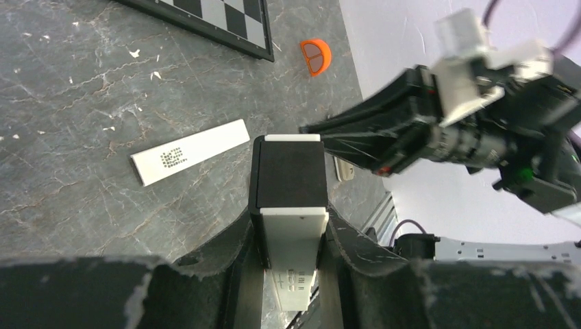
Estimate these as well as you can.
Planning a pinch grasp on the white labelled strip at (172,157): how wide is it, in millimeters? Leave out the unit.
27
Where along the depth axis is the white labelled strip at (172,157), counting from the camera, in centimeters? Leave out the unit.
27.7
